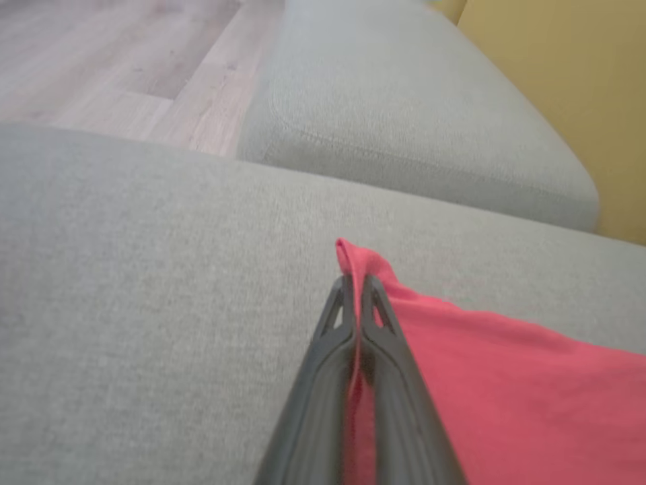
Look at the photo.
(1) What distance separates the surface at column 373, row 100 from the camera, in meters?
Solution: 0.441 m
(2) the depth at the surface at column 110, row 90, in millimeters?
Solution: 978 mm
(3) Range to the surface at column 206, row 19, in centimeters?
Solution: 155.0 cm
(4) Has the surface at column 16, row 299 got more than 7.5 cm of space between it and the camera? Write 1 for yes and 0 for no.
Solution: 1
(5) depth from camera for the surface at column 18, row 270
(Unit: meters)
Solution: 0.163 m
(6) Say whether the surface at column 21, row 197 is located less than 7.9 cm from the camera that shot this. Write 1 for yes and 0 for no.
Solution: 0
